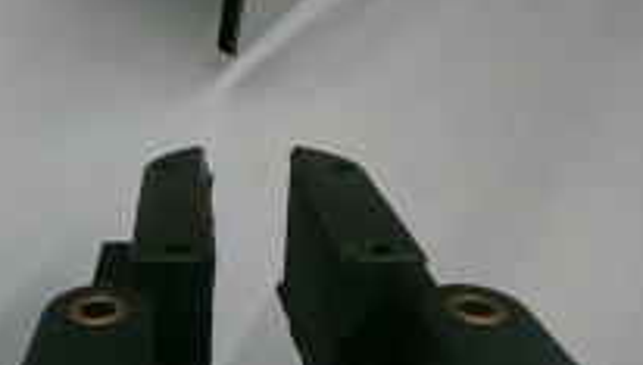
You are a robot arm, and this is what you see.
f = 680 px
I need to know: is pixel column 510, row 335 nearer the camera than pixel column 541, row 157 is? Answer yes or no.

yes

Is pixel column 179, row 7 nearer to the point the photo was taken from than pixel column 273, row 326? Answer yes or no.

no

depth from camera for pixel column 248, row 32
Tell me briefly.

Around 0.181 m.

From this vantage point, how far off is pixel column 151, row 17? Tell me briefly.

The depth is 0.175 m.

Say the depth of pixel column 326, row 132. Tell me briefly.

I'd estimate 0.173 m.

